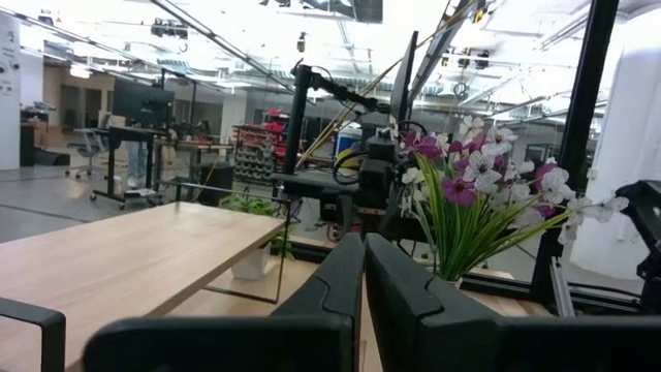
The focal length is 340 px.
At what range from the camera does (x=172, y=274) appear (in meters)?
0.347

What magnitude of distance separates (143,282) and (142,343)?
338 mm

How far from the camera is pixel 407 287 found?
0.227 feet

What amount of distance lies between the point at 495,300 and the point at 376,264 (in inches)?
34.64

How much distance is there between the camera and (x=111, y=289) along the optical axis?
298 mm

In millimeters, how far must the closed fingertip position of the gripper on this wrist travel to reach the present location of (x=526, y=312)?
838

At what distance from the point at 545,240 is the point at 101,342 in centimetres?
97.2

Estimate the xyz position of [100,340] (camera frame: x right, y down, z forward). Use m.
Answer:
(-0.025, 0.016, 0.035)

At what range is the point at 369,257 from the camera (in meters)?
0.091

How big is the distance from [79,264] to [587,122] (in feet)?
2.676

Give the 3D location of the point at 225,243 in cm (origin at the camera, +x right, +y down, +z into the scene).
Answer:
(-15.1, 7.5, 46.7)

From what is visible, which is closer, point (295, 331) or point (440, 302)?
point (295, 331)

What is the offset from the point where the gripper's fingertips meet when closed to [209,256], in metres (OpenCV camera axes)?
(-0.163, 0.063, 0.300)

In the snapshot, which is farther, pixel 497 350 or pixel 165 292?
pixel 165 292

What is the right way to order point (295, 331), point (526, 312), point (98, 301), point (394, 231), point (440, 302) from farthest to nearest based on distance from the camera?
point (526, 312), point (394, 231), point (98, 301), point (440, 302), point (295, 331)

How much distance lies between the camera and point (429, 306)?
0.201ft

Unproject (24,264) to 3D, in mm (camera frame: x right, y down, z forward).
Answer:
(-306, 73, 327)

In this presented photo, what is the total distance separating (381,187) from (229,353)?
0.553 metres

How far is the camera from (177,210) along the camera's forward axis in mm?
609

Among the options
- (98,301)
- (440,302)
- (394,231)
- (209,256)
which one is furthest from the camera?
(394,231)

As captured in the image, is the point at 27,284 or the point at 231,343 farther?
the point at 27,284

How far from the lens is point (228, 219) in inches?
23.64

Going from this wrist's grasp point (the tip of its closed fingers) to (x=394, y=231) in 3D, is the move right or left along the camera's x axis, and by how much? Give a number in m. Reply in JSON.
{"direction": "right", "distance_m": 0.094}

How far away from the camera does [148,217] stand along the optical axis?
53.9 centimetres

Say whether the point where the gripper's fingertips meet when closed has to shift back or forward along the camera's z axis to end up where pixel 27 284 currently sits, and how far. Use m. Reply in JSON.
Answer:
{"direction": "forward", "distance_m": 0.180}

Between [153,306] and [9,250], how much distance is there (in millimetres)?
206

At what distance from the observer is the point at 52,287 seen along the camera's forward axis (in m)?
0.288
